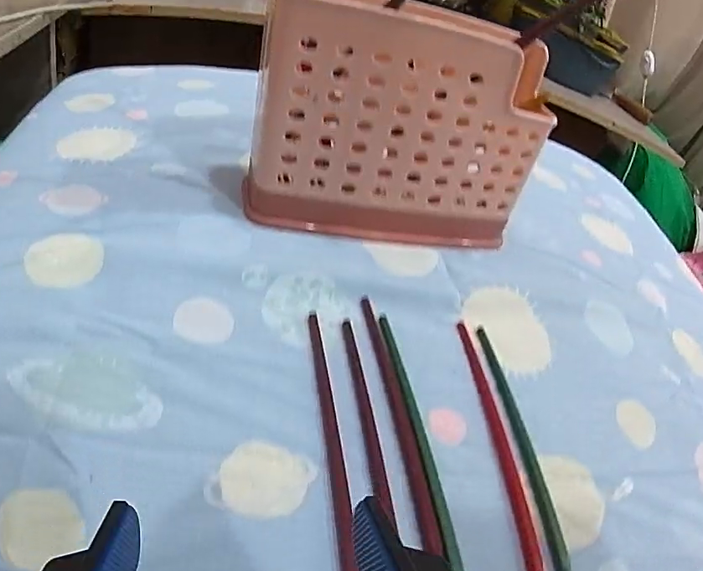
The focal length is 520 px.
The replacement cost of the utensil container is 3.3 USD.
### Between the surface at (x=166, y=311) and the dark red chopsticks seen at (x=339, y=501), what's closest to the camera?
dark red chopsticks seen at (x=339, y=501)

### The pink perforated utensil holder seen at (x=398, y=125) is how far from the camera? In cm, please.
28.2

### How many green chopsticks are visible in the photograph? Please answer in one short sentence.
There are two green chopsticks.

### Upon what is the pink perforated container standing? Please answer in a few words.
On the light blue patterned cloth.

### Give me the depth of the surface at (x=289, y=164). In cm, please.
29.3

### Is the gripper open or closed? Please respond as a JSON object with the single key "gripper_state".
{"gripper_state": "open"}

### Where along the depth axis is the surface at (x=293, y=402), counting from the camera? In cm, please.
22.2

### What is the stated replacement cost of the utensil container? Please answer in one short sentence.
The stated replacement cost is 3.3 USD.

